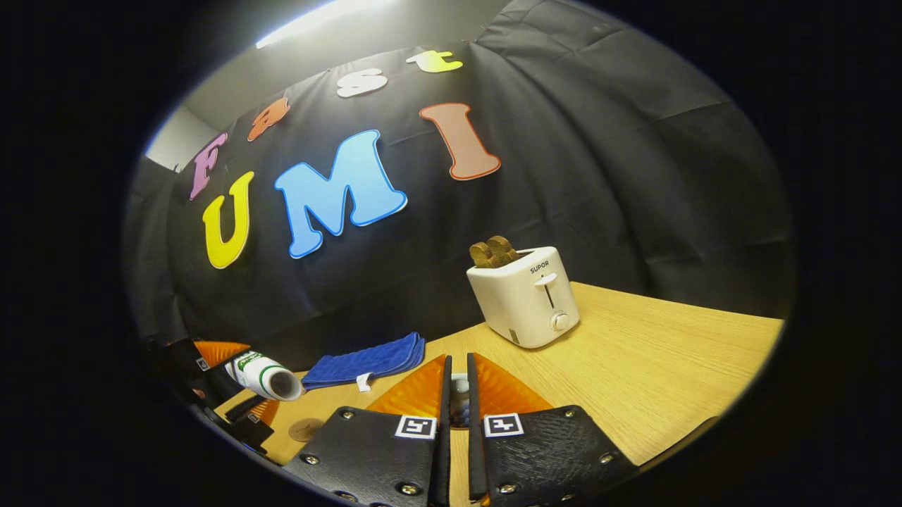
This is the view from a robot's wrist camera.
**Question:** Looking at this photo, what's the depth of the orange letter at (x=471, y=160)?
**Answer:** 57.7 cm

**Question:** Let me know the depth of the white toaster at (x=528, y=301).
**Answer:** 29.8 cm

